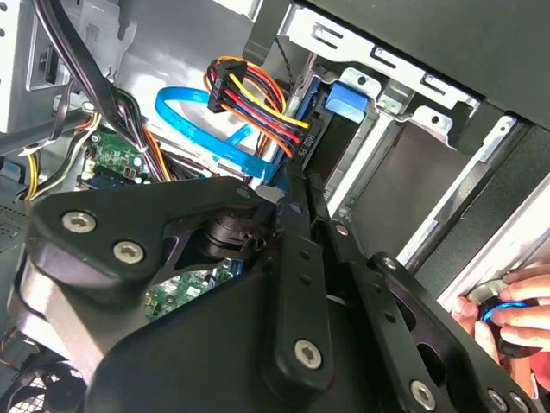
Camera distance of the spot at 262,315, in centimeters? 7.5 cm
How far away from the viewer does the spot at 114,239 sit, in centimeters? 7.0 cm
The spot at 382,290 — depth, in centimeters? 9.3 cm
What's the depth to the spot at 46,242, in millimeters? 63 mm
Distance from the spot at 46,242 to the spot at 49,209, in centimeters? 0.8 cm
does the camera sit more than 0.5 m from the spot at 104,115 No
